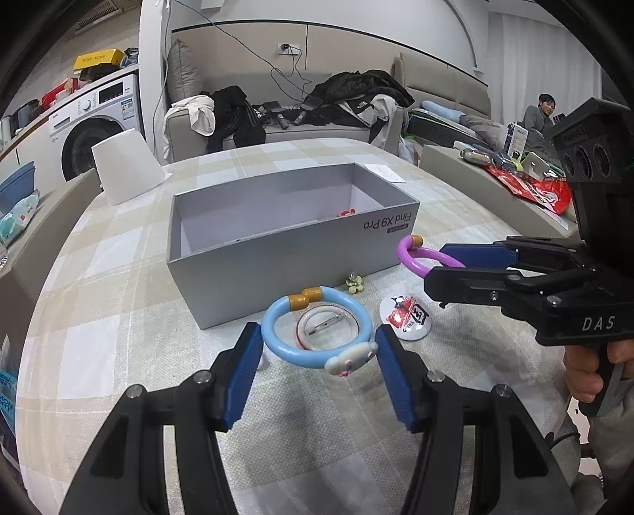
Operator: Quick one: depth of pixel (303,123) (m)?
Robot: 1.159m.
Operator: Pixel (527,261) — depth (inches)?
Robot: 4.9in.
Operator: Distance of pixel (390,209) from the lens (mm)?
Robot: 164mm.
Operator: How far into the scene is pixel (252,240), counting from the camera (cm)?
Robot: 13.0cm.
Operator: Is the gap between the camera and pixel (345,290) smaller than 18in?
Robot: Yes.
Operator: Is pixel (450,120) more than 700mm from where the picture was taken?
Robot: Yes.
